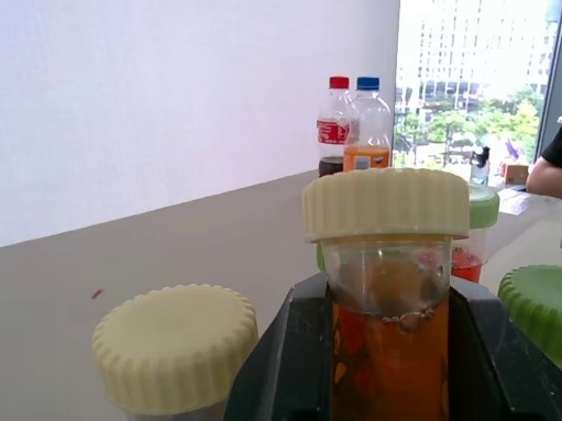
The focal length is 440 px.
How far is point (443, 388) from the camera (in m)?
0.085
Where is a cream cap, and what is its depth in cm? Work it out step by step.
Pixel: (173, 349)
Opposite edges: (98, 368), (257, 331)
Span in pixels = sqrt((257 - 98)^2 + (368 - 331)^2) = 163 px
Real span ≈ 3.7 cm
Distance from the camera = focal length * real span / span in pixels = 440 * 3.7 / 163 = 10.0 cm
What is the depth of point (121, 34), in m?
0.552
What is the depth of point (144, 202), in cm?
65.3
